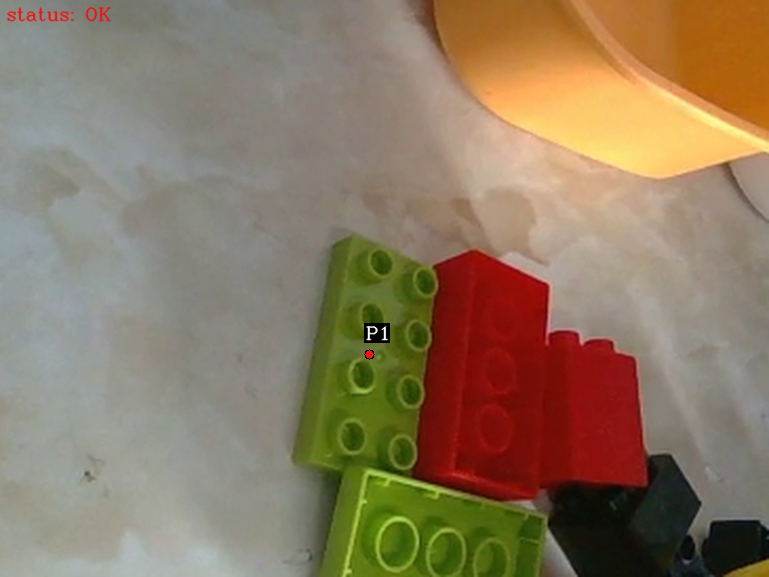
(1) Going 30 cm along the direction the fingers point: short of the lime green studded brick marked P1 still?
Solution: nope
